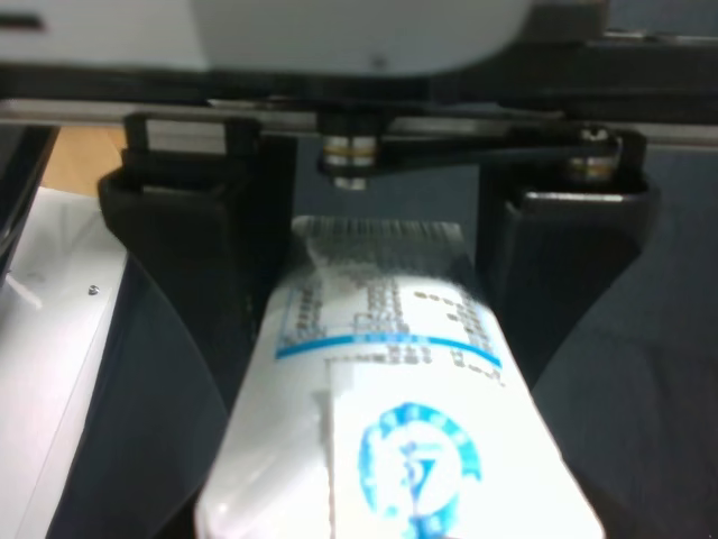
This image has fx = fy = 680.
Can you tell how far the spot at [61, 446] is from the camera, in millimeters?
It's 497 mm away.
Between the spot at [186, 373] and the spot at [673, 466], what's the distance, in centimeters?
Close to 28.1 cm.
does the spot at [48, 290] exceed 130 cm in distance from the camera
Nope.
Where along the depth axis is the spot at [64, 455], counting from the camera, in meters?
That's 0.492 m.
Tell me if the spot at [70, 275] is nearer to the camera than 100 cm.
Yep.
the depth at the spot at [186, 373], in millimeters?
The spot at [186, 373] sits about 389 mm away.
